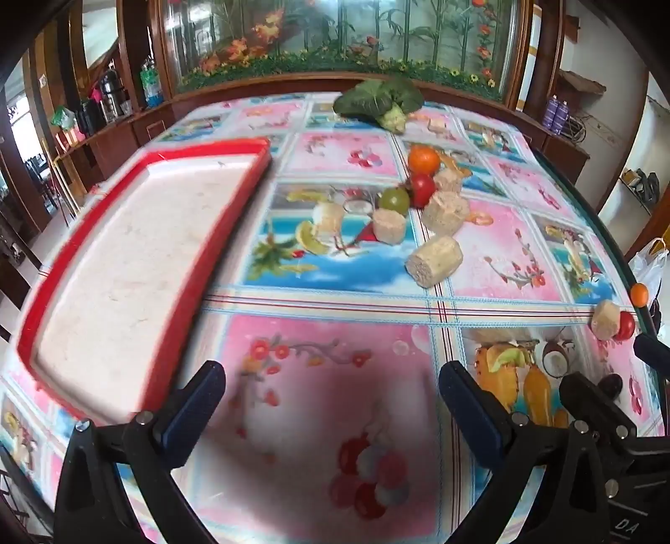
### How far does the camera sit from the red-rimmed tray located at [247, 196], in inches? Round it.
Around 8 in.

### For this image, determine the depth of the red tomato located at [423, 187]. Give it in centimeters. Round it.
Maybe 19 cm.

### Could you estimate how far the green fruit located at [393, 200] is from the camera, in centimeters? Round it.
Roughly 19 cm.

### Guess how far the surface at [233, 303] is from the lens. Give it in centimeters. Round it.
Approximately 16 cm.

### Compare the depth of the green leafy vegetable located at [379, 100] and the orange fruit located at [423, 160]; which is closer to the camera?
The orange fruit sits closer.

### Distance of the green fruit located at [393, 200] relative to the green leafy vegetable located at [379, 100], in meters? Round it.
It's about 0.24 m.

